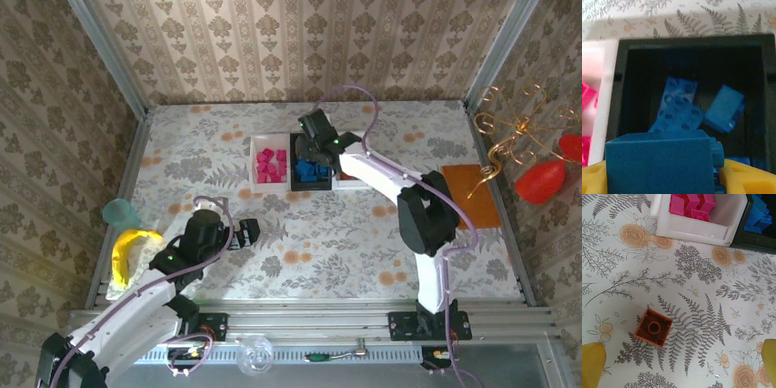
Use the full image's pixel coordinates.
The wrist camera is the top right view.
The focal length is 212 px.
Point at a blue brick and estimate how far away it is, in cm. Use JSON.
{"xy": [656, 164], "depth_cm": 7.3}
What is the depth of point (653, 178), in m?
0.073
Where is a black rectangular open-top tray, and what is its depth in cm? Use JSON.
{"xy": [694, 42], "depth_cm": 16.2}
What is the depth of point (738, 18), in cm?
24.5
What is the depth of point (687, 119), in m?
0.180
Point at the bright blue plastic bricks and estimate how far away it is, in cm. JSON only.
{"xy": [678, 107], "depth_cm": 18.3}
